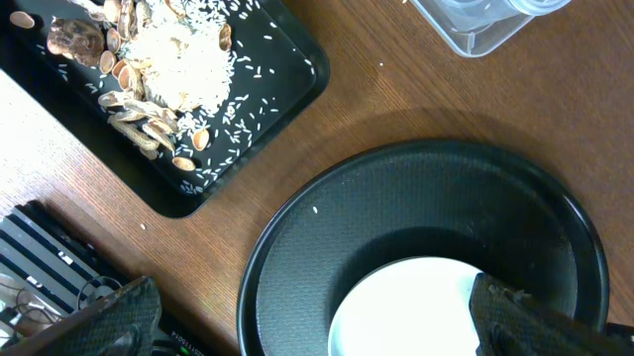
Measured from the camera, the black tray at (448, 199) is 310 mm away.
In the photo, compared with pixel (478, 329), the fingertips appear higher.
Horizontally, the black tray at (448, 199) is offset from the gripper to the right.
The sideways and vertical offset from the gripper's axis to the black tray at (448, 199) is 126 mm right and 82 mm down.
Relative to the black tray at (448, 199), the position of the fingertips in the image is lower.
